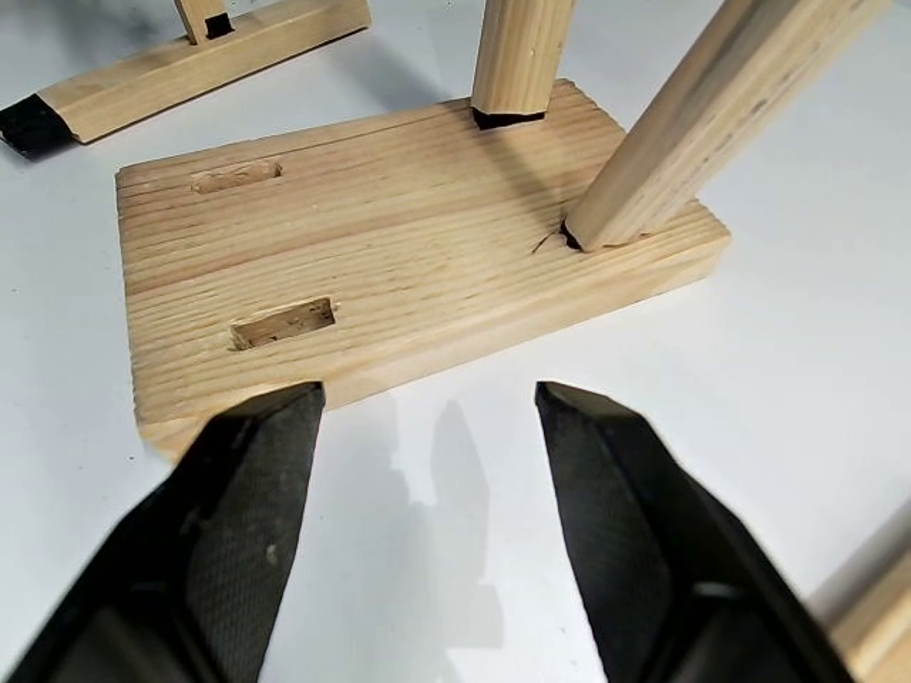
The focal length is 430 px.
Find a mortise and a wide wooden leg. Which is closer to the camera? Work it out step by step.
Mortise: pixel (302, 319), depth ≈ 16.0 cm
Wide wooden leg: pixel (760, 49), depth ≈ 10.5 cm
Comparison: 10.5 < 16.0
Closer to the camera: wide wooden leg
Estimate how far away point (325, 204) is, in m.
0.184
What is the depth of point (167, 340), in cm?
14.9
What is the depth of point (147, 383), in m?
0.141
